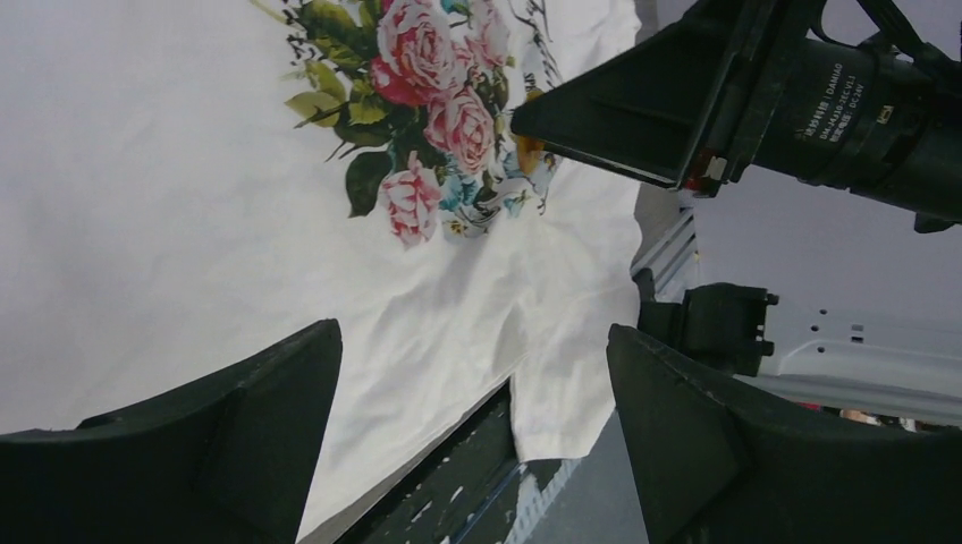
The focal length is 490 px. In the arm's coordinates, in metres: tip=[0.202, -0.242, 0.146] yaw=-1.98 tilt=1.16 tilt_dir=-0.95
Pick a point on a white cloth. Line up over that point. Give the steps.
White cloth: at (185, 248)
Spot straight below the gripper: (262, 316)
Gap right in the image ≈ -0.035 m
Gap up in the image ≈ 0.031 m
Image right, in the arm's axes = (cos(yaw), sin(yaw)) = (cos(-1.98), sin(-1.98)) = (-0.398, -0.917)
Image up, in the arm's axes = (-sin(yaw), cos(yaw)) = (0.917, -0.398)
Move = gap right × image right + gap up × image up = -0.035 × (-0.398, -0.917) + 0.031 × (0.917, -0.398) = (0.042, 0.020) m
Target = tip + move = (0.202, -0.242) + (0.042, 0.020) = (0.244, -0.222) m
Distance to move = √(0.042² + 0.020²) = 0.047 m
Lined up to begin with (within 0.02 m)? 0.047 ≥ 0.02, so no
